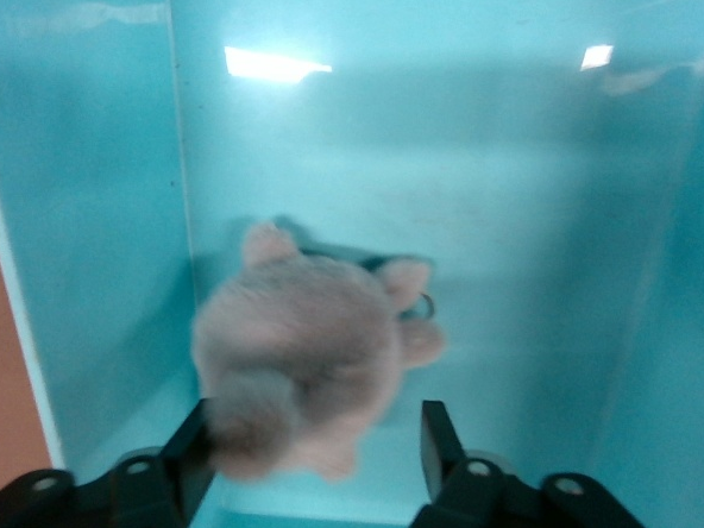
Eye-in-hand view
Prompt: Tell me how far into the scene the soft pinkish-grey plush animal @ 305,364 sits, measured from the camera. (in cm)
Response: Around 16.5 cm.

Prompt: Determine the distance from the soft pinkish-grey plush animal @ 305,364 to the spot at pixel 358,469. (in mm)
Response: It's about 130 mm.

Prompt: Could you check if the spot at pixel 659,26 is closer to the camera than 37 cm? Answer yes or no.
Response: yes

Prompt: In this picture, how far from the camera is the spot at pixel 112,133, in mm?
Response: Approximately 156 mm.

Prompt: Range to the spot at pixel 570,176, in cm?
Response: It's roughly 20.1 cm from the lens.

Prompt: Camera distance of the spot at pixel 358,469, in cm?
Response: Depth: 26.5 cm.

